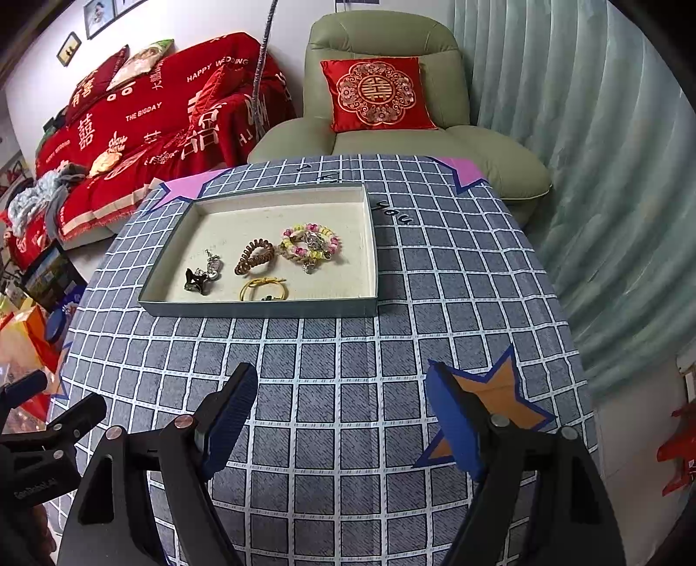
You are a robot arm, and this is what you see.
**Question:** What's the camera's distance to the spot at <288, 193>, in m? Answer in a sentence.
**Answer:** The estimated depth of the spot at <288, 193> from the camera is 0.388m.

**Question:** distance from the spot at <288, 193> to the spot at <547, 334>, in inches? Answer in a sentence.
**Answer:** Between the spot at <288, 193> and the spot at <547, 334>, the distance is 16.4in.

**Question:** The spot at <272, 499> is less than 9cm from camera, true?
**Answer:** no

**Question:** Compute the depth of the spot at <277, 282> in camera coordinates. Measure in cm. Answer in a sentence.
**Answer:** The spot at <277, 282> is at a depth of 30.9cm.

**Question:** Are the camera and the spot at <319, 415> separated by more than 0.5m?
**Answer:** no

